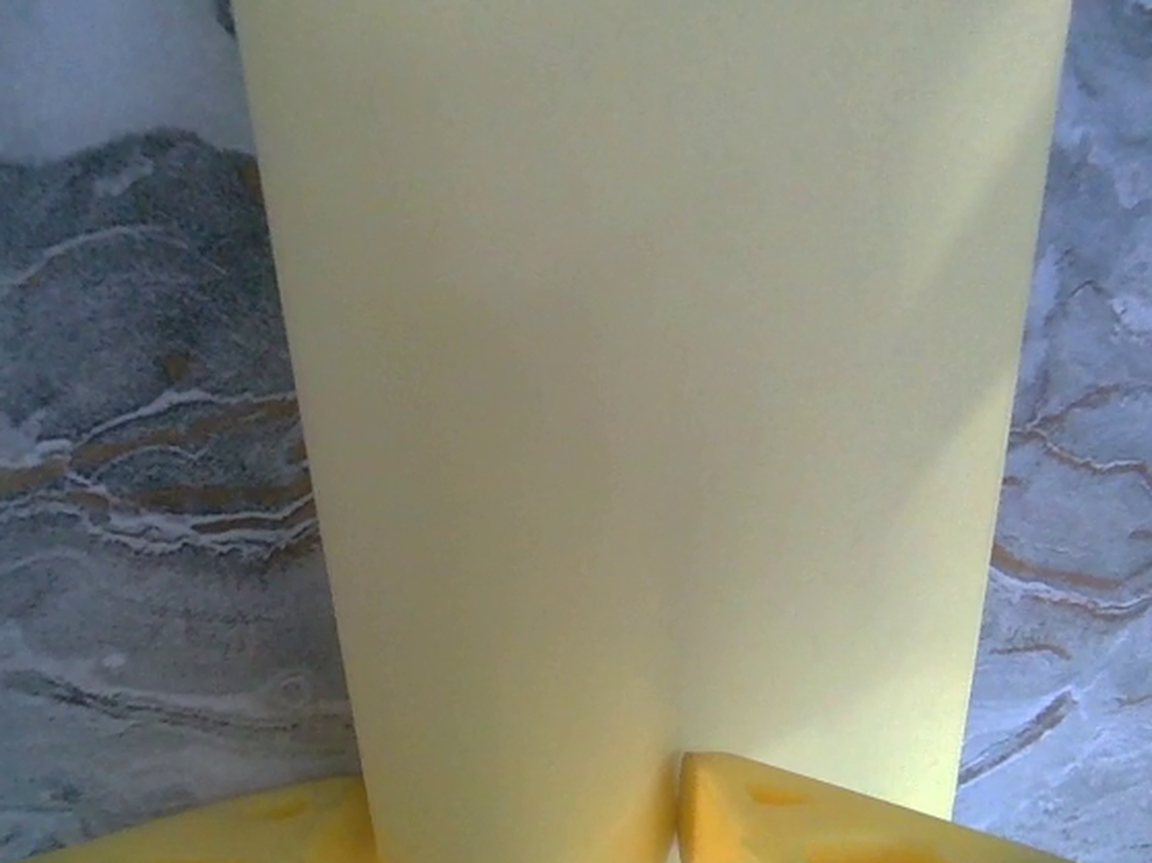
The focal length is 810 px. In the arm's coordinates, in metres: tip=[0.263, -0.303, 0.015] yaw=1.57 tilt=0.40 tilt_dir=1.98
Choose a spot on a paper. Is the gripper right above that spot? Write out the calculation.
Paper: at (659, 411)
Going straight down, the gripper lands at: (515, 799)
Offset right in the image ≈ 0.014 m
Offset up in the image ≈ 0.045 m
Image right, in the arm's axes = (cos(yaw), sin(yaw)) = (cos(1.57), sin(1.57)) = (0.001, 1.000)
Image up, in the arm's axes = (-sin(yaw), cos(yaw)) = (-1.000, 0.001)
Move = offset right × image right + offset up × image up = 0.014 × (0.001, 1.000) + 0.045 × (-1.000, 0.001) = (-0.045, 0.014) m
Target = tip + move = (0.263, -0.303) + (-0.045, 0.014) = (0.218, -0.289) m
Distance to move = √((-0.045)² + 0.014²) = 0.047 m
Lined up (within 0.02 m)? 0.047 ≥ 0.02, so no
